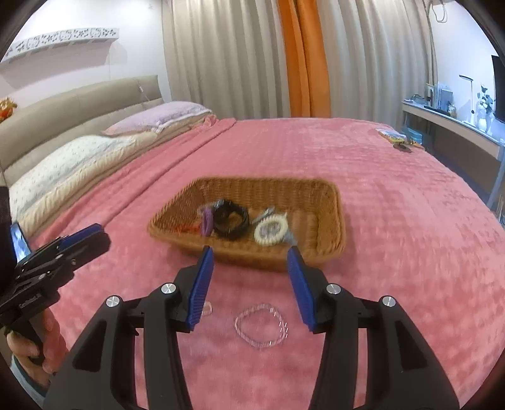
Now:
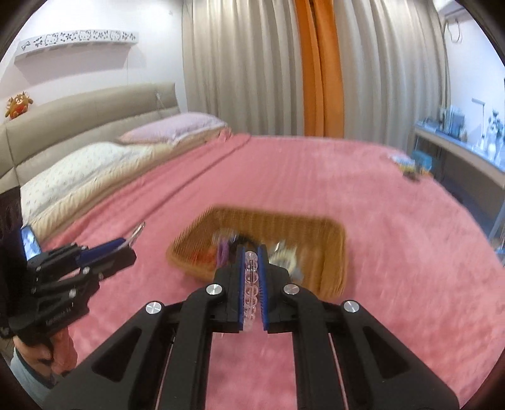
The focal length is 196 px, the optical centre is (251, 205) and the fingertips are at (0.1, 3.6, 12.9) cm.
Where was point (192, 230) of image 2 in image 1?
[175, 203]
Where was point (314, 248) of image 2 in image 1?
[306, 211]
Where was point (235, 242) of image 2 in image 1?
[220, 207]
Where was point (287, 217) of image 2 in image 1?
[274, 180]
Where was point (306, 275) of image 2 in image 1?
[300, 239]
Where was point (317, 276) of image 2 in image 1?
[312, 239]
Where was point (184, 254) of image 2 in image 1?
[167, 229]
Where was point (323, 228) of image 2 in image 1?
[314, 191]
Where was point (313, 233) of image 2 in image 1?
[304, 196]
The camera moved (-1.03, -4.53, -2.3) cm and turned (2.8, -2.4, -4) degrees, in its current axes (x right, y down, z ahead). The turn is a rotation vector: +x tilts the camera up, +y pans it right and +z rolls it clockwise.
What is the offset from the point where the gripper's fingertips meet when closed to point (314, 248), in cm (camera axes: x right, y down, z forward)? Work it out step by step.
Match in image 1: (306, 211)
Lens distortion: too large to triangulate
Estimated depth ≈ 36.4 cm
Right of the camera ≈ 12.3 cm
Down from the camera ≈ 8.5 cm
From the fingertips = (right, down, depth) − fingertips = (12.3, 8.5, 36.4) − (0.1, 3.6, 12.9) = (12.2, 4.9, 23.5) cm
Would the fingertips close on that exact spot? no
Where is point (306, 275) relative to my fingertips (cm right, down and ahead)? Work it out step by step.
Match in image 1: (300, 239)
Lens distortion: too large to triangulate
Estimated depth ≈ 31.0 cm
Right of the camera ≈ 9.4 cm
Down from the camera ≈ 12.1 cm
From the fingertips = (right, down, depth) − fingertips = (9.4, 12.1, 31.0) − (0.1, 3.6, 12.9) = (9.3, 8.5, 18.1) cm
Would the fingertips close on that exact spot? no
